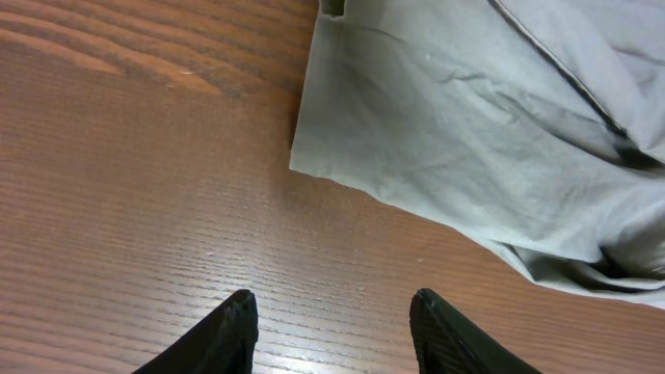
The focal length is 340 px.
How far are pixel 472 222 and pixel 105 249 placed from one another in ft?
0.777

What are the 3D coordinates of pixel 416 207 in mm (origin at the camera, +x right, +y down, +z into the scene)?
(54, 13, 229)

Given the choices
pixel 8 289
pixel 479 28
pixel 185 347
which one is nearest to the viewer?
pixel 185 347

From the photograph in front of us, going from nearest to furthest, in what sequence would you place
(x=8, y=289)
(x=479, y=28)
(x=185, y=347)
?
(x=185, y=347), (x=8, y=289), (x=479, y=28)

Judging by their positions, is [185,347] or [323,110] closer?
[185,347]

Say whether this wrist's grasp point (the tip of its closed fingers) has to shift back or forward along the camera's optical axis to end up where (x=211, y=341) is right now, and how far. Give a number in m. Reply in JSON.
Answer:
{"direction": "back", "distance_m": 0.031}

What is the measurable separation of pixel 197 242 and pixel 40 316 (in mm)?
98

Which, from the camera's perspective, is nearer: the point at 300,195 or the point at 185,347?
the point at 185,347

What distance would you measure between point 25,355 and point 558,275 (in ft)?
1.137

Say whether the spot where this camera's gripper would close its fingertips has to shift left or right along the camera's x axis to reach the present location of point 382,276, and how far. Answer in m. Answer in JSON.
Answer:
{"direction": "right", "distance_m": 0.032}

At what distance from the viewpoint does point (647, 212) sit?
0.835ft

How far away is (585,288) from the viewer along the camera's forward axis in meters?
0.239

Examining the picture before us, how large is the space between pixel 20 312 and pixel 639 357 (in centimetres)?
42.4

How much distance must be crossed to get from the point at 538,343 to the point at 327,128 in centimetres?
21.7

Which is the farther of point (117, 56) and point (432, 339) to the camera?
point (117, 56)

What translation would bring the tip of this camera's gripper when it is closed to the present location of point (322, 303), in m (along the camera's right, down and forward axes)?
(-0.008, 0.042, 0.125)

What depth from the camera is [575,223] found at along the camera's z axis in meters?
0.247

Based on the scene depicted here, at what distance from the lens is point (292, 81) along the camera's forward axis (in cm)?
21.7

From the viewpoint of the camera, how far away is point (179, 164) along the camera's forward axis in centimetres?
20.7

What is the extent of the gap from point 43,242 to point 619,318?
397 mm

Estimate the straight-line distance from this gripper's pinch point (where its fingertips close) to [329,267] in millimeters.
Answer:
127

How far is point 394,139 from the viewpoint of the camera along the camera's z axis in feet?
0.744

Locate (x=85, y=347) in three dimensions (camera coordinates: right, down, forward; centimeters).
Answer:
(-15.0, 9.6, 20.0)

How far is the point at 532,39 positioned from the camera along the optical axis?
0.241 m

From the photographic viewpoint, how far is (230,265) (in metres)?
0.212

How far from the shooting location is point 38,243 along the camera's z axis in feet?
0.643

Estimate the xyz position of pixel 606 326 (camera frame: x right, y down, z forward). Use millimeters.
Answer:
(203, 105, 251)
